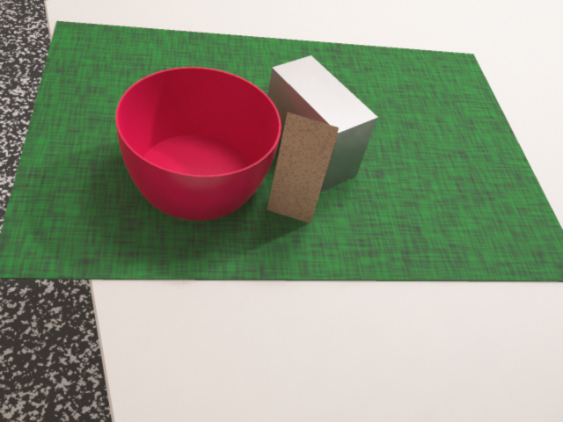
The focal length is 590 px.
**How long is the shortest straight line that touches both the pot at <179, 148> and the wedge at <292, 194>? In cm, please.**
0.5 centimeters

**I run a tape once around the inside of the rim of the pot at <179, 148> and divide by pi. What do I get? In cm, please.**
15.0 centimeters

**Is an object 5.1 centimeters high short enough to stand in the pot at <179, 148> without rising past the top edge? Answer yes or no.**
yes

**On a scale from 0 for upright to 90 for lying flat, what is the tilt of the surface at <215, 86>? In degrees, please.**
4°

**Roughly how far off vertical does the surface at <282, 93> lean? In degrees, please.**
0°

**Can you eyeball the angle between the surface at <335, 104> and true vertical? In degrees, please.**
90°

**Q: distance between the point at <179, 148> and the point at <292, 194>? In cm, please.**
14.4 centimeters

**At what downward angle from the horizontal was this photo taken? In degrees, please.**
49°

